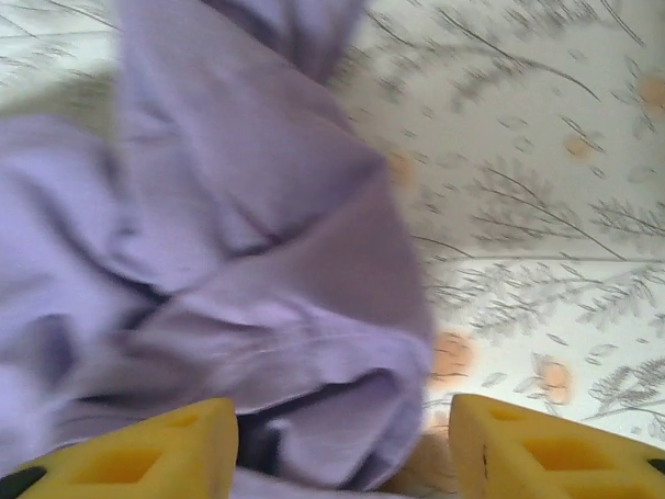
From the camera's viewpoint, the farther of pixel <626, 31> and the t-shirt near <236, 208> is pixel <626, 31>.
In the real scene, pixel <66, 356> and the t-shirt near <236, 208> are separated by 0.090 m, point to point.
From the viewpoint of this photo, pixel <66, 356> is 0.162 m away.
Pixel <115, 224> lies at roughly 0.145 m from the camera.
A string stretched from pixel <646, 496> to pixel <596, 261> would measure 0.139 m.
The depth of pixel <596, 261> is 0.174 m.
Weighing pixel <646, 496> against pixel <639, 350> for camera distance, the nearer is pixel <646, 496>.
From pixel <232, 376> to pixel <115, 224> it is 0.065 m.
